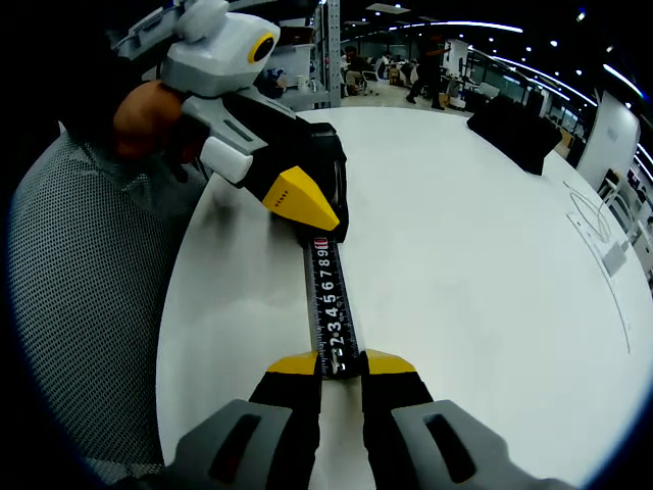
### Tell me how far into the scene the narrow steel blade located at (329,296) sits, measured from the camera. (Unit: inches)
5

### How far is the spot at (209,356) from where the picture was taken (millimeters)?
122

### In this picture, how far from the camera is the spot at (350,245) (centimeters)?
18

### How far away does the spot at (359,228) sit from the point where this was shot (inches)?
8

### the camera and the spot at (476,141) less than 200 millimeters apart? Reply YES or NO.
NO

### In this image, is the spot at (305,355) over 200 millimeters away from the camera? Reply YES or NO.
NO

